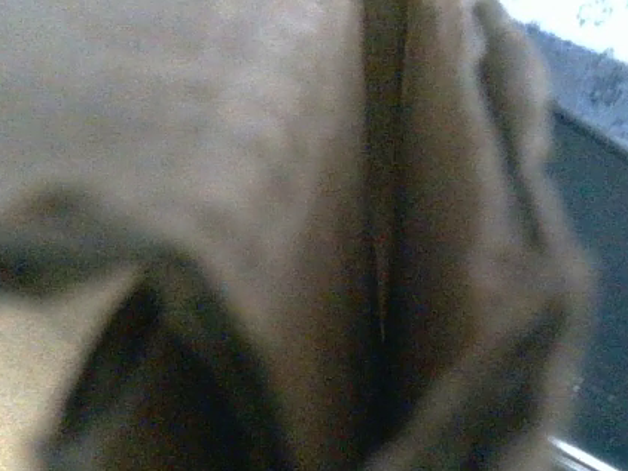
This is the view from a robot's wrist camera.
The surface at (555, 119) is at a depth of 36 centimeters.
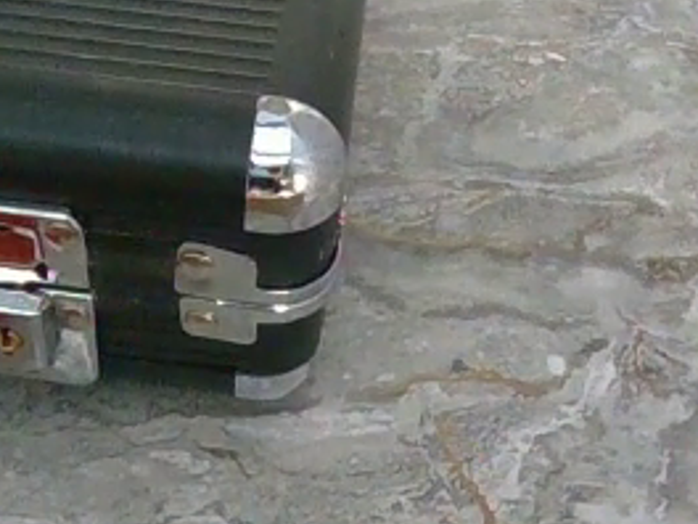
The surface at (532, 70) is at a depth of 30 centimeters.
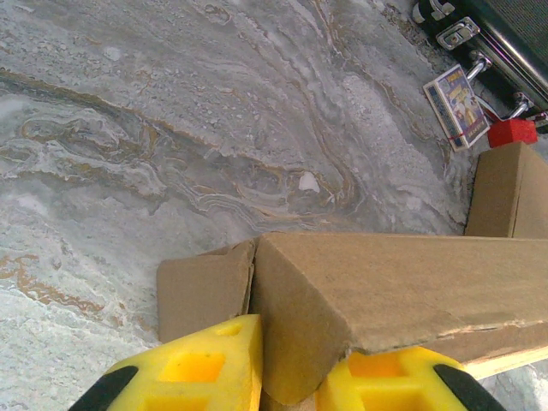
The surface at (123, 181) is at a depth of 23 centimeters.
